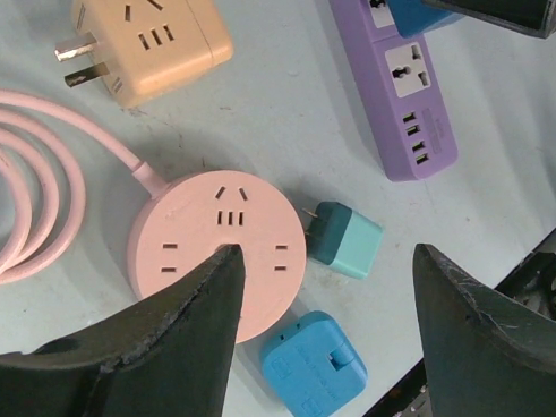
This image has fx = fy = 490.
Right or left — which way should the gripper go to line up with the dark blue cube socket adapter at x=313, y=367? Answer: left
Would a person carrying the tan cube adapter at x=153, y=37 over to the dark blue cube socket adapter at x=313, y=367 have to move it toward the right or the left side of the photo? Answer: right
